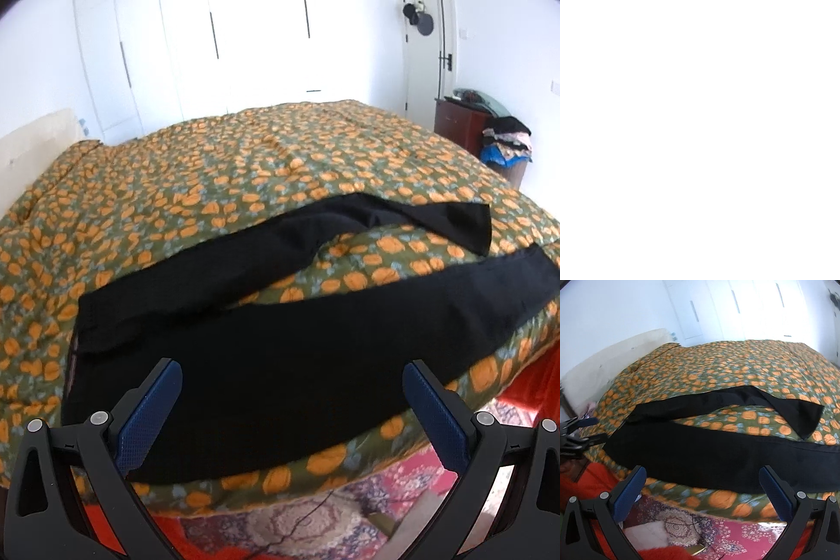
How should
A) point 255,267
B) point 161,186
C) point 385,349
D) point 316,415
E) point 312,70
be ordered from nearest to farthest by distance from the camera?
1. point 316,415
2. point 385,349
3. point 255,267
4. point 161,186
5. point 312,70

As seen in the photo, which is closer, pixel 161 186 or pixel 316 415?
pixel 316 415

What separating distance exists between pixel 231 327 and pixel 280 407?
0.133m

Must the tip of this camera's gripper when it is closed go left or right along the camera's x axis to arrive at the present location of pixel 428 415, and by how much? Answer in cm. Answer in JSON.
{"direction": "right", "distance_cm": 4.9}

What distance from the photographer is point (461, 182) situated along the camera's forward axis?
58.7 cm

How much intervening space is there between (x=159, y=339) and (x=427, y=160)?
864 millimetres

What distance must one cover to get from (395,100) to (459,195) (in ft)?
9.248

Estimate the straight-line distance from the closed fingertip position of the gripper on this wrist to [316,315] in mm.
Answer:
230

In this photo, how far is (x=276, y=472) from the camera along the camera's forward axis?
23.6cm

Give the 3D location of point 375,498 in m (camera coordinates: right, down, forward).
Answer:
(0.246, 0.574, 0.486)

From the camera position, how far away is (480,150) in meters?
1.429

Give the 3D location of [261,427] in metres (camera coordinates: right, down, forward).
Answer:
(-0.022, 0.164, 0.265)

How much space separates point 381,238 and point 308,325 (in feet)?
0.761

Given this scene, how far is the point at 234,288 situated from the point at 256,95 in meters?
2.384

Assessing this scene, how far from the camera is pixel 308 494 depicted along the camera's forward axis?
222mm

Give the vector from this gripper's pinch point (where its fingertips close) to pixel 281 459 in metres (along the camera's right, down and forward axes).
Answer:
(-0.005, 0.159, 0.113)

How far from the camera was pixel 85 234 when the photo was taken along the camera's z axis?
65.1cm

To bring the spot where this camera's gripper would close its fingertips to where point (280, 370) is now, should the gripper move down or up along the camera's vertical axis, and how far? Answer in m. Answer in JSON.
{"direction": "down", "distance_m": 0.072}

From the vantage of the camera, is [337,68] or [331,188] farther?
[337,68]

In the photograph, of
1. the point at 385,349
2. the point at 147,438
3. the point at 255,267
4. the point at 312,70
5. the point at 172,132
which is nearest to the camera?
the point at 147,438

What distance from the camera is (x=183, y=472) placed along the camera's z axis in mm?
234

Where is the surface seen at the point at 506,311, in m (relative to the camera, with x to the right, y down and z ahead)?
(0.335, 0.046, 0.285)

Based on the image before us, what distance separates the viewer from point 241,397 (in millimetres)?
289

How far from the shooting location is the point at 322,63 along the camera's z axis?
6.406 ft

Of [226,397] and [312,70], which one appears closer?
[226,397]

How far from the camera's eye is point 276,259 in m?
0.426

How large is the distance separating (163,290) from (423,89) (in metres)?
3.232
